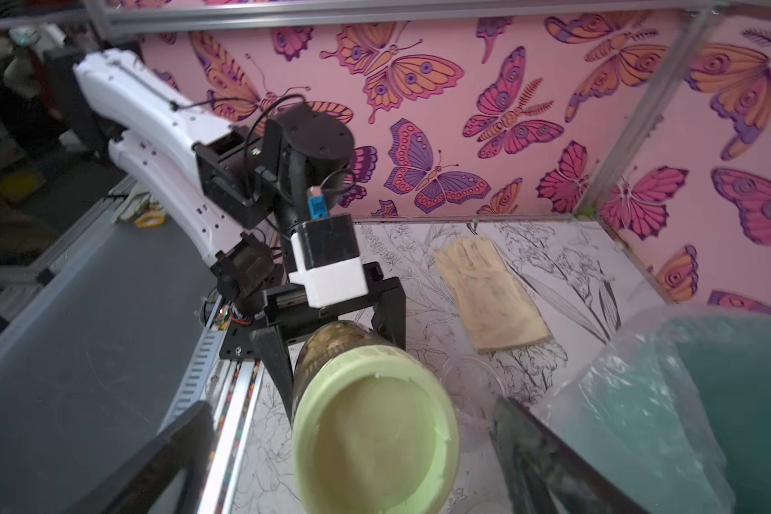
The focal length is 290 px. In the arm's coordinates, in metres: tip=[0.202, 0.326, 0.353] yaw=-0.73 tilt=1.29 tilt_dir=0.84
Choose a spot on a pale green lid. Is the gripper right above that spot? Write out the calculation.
Pale green lid: at (375, 436)
Where the gripper would land: (357, 476)
Offset right in the picture ~ 0.010 m
Offset up in the picture ~ 0.014 m
Picture right, in the arm's axes = (cos(yaw), sin(yaw)) = (cos(-0.73), sin(-0.73)) = (0.745, -0.667)
Picture up, in the arm's axes = (-sin(yaw), cos(yaw)) = (0.667, 0.745)
Move = offset right * picture right + offset up * picture up = 0.010 * (0.745, -0.667) + 0.014 * (0.667, 0.745) = (0.017, 0.004) m
Target = tip + move = (0.202, 0.326) + (0.017, 0.004) = (0.219, 0.330) m
Distance to move = sqrt(0.017**2 + 0.004**2) = 0.017 m
Lined up (within 0.02 m)? 0.017 < 0.02, so yes
